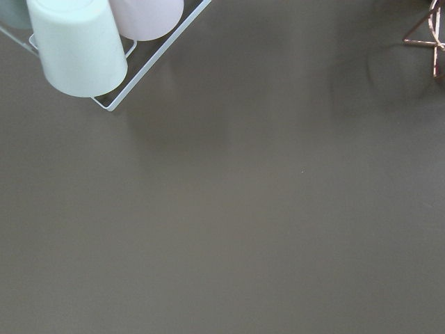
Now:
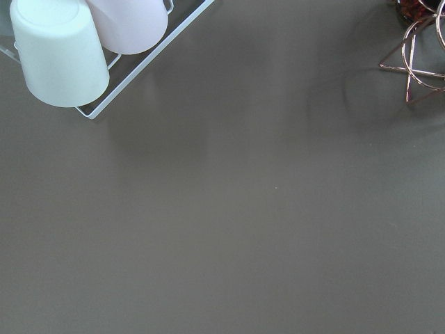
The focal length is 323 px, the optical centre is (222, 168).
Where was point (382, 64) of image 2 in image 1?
[406, 39]
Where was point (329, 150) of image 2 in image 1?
[355, 131]
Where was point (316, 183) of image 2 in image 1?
[341, 166]
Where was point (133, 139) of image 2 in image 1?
[153, 129]
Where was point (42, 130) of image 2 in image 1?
[62, 124]
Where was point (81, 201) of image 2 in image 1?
[104, 194]
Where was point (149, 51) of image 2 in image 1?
[166, 37]
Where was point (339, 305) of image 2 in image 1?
[371, 291]
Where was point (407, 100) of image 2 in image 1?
[435, 75]
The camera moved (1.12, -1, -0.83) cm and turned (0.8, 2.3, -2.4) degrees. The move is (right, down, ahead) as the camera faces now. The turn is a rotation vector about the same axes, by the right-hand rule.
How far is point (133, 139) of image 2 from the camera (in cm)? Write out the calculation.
Match in image 1: (153, 129)
Lens distortion: small
Corrected for the turn = (153, 129) rotated by (-0.8, -2.3, 2.4) degrees = (141, 130)
Parallax in y = 130 − 139 = -9 px, too small to triangulate
Estimated depth ≈ 39.5 cm
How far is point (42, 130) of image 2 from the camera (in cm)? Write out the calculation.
Match in image 1: (62, 124)
Lens distortion: small
Corrected for the turn = (62, 124) rotated by (-0.8, -2.3, 2.4) degrees = (48, 121)
Parallax in y = 121 − 130 = -9 px, too small to triangulate
Estimated depth ≈ 39.1 cm
